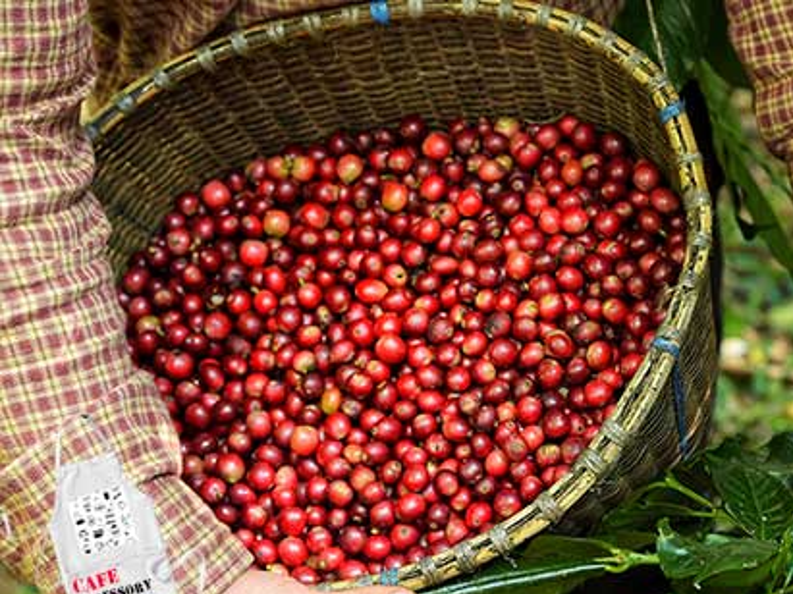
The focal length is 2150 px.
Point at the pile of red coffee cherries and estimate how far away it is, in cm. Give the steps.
Pixel: (402, 328)
Edge pixels: (178, 429), (680, 205)
Size in the image = √((680 − 178)² + (429 − 205)²) = 550 px
True size ≈ 29.0 cm
Distance = focal length × true size / size in the image = 2150 × 29.0 / 550 = 113.4 cm
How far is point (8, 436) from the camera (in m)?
0.955
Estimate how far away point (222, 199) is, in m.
1.186
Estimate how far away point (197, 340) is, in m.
1.152
